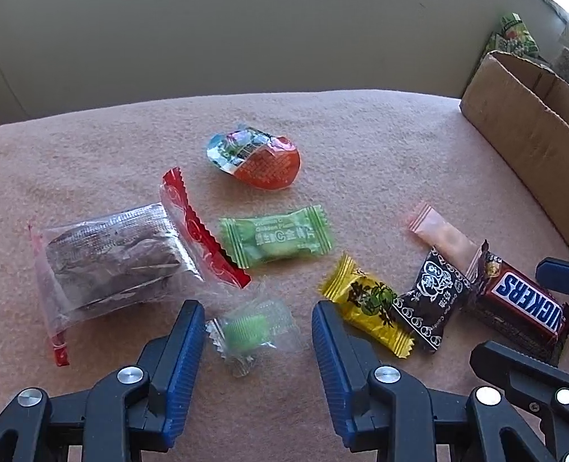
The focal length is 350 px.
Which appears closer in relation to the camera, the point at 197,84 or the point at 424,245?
the point at 424,245

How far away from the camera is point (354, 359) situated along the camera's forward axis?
8.8 centimetres

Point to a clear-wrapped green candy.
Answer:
[251, 332]

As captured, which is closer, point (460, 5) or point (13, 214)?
point (13, 214)

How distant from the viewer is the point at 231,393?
0.361 ft

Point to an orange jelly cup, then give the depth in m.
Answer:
[257,160], 0.161 m

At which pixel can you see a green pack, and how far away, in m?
[512,36], 0.635 m

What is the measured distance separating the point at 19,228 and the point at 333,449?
163mm

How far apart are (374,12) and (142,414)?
2.419ft

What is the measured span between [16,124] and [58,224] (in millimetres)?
103

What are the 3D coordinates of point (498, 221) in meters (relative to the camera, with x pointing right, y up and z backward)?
(0.135, 0.005, -0.189)

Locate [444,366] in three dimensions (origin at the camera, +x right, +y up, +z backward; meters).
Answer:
(0.069, -0.058, -0.129)

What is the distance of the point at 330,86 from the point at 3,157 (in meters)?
0.67

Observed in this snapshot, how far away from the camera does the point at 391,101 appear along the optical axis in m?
0.24

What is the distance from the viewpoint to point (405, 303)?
0.14m

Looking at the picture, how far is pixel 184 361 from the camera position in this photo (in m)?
0.09

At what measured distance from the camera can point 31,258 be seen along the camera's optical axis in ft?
0.40

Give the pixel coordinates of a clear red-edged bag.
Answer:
[119, 263]

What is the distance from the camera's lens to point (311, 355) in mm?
124

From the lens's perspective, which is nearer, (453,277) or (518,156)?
(453,277)

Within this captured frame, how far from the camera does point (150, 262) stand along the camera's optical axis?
0.10m
